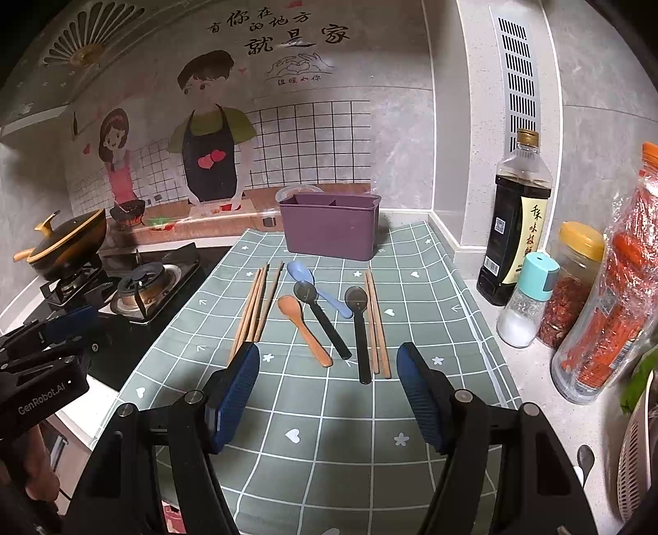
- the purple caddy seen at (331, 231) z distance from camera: 0.458 metres
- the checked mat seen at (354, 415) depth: 0.216 metres
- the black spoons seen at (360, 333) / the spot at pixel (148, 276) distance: 0.424 metres
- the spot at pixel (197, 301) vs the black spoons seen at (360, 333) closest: the black spoons seen at (360, 333)
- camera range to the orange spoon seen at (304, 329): 0.318 metres
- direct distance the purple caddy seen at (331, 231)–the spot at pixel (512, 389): 0.382 metres
